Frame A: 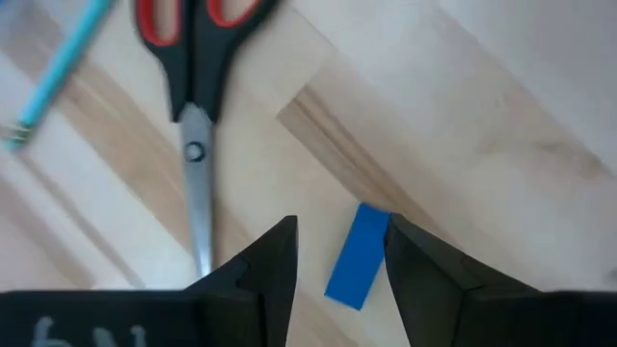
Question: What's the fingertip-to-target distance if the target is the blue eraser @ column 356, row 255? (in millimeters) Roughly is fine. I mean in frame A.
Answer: 48

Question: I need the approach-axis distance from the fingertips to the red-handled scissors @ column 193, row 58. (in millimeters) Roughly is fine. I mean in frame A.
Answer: 66

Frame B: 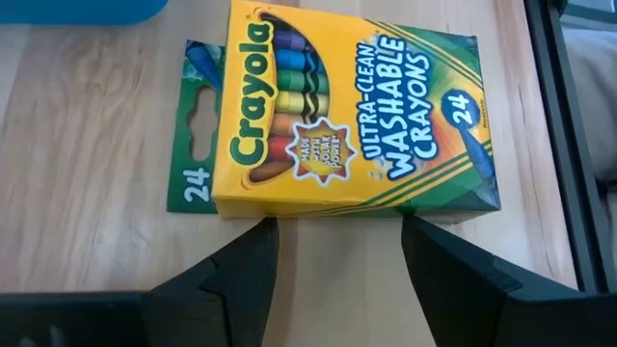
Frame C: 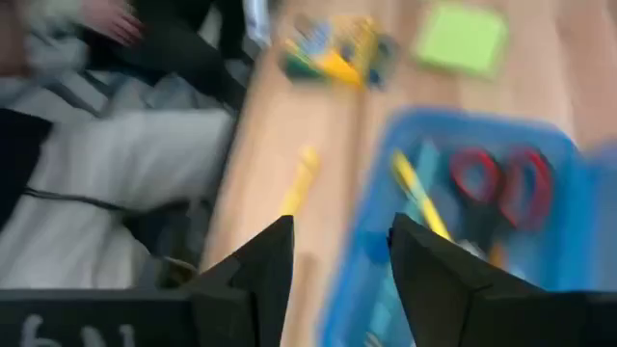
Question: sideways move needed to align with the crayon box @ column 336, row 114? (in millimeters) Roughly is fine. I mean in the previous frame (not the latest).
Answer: left: 2

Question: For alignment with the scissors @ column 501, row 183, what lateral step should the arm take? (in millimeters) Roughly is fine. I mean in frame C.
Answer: right: 138

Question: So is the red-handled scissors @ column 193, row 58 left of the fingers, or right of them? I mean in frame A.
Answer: left

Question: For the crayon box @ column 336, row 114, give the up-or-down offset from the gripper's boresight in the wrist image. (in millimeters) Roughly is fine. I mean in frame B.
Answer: up: 39

